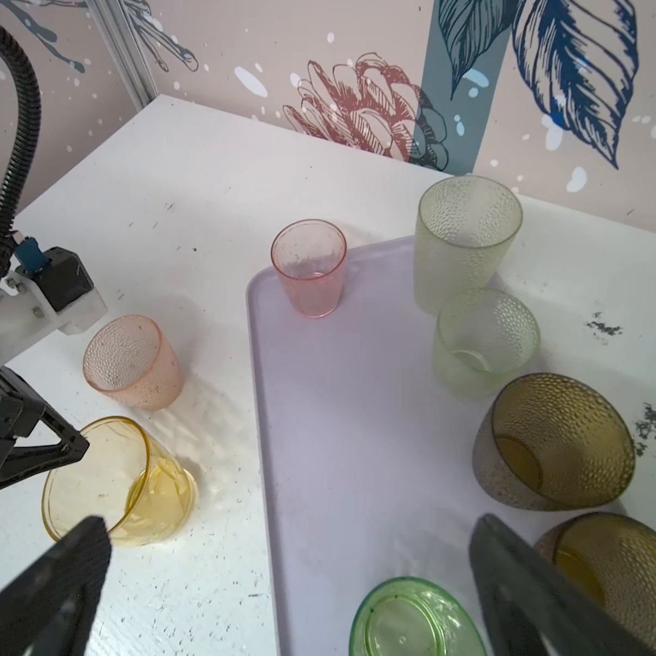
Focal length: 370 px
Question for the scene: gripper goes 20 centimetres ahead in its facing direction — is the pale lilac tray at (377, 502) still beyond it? no
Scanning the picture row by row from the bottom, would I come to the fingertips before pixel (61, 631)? no
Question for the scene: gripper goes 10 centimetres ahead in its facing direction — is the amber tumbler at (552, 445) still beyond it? yes
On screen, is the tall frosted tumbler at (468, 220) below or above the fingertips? above
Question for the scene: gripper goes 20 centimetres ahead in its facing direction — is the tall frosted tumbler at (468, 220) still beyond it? yes
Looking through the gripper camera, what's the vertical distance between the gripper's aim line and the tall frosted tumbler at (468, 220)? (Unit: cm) up: 1.2 centimetres
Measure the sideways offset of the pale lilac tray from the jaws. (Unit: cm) right: 7.6 centimetres
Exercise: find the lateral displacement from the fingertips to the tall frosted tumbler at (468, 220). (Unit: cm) right: 17.0 centimetres
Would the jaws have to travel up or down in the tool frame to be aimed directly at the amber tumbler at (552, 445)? down
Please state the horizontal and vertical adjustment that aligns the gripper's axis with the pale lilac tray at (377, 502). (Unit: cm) right: 7.6 centimetres, then down: 17.8 centimetres
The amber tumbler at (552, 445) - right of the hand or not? yes
